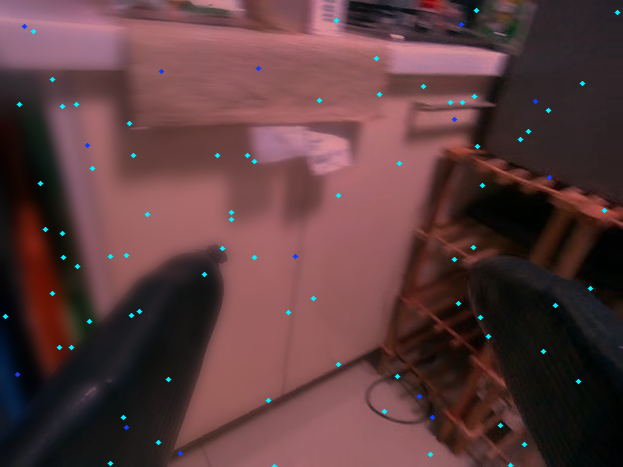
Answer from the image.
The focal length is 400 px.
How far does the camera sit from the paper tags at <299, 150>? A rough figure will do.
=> The estimated depth of the paper tags at <299, 150> from the camera is 0.51 m.
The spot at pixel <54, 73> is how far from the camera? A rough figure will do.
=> From the look of it, the spot at pixel <54, 73> is 0.34 m from the camera.
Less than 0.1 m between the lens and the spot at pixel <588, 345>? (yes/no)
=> yes
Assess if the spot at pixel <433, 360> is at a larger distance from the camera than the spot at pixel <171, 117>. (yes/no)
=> yes
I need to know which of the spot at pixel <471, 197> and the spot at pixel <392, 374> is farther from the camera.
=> Between the spot at pixel <471, 197> and the spot at pixel <392, 374>, the one lying at greater depth is the spot at pixel <392, 374>.
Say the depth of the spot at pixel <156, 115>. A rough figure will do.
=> The estimated depth of the spot at pixel <156, 115> from the camera is 0.39 m.
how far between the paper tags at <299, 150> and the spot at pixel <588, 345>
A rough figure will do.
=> The Euclidean distance from the paper tags at <299, 150> to the spot at pixel <588, 345> measures 0.47 m.
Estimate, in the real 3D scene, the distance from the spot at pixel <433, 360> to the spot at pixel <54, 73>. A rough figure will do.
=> The distance separating the spot at pixel <433, 360> and the spot at pixel <54, 73> is roughly 0.97 m.
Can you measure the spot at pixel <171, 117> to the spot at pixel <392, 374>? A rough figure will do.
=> Taking depth into account, the spot at pixel <171, 117> and the spot at pixel <392, 374> are 0.89 m apart.
